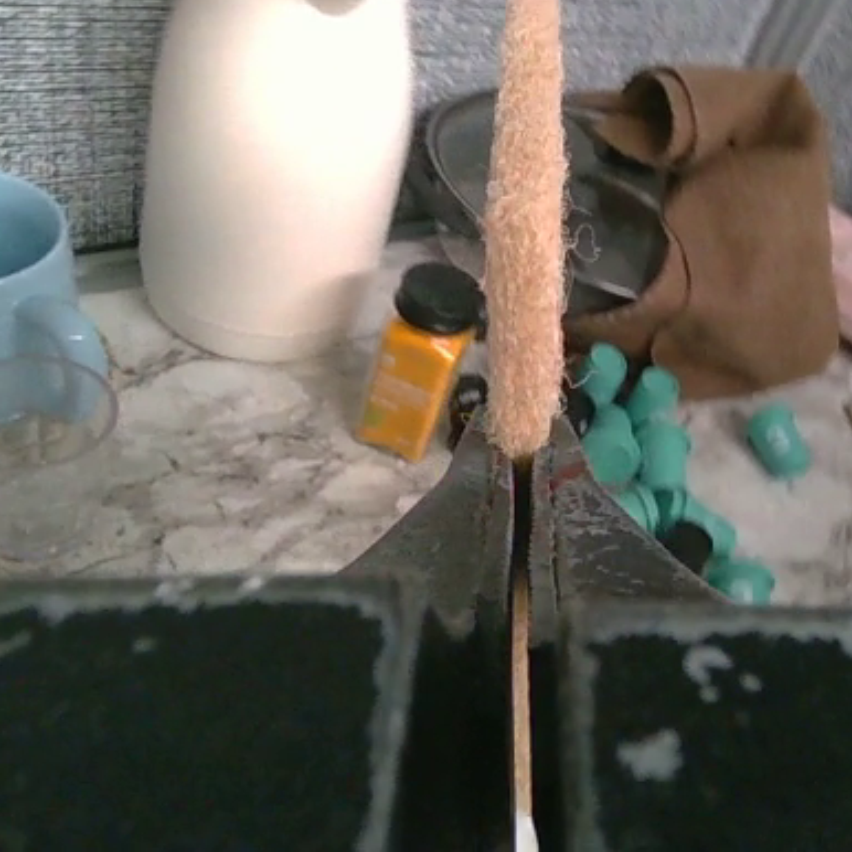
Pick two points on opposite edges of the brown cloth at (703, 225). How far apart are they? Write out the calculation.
Real size ≈ 21.8 cm
Endpoints: (703, 69), (703, 396)
Size in pixels = 396 - 69 = 327 px
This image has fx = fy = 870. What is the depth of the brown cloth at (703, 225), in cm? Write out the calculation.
Distance = focal length × real size / size in pixels = 870 × 21.8 / 327 = 58.0 cm
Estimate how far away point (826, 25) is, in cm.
82.0
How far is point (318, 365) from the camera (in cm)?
51.0
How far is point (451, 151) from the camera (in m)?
0.609
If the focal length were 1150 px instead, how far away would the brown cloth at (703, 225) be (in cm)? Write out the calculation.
Distance = focal length × real size / size in pixels = 1150 × 21.8 / 327 = 76.7 cm
